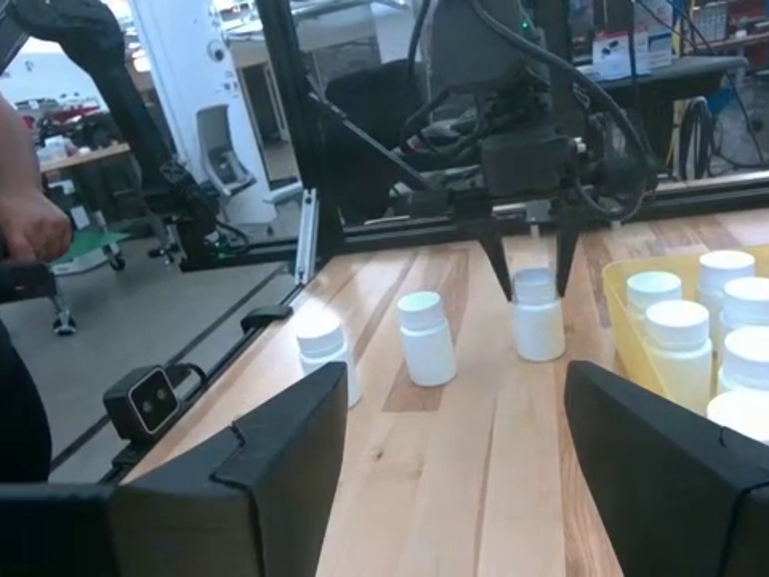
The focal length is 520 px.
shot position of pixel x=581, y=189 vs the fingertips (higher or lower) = Higher.
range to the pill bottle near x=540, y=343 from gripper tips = 33 cm.
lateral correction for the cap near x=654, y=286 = 16 cm to the right.
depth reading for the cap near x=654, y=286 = 36 cm.
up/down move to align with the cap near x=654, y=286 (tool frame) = 7 cm down.
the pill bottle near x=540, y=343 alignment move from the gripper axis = 10 cm to the right, 13 cm down.
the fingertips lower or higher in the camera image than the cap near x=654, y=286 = Lower.
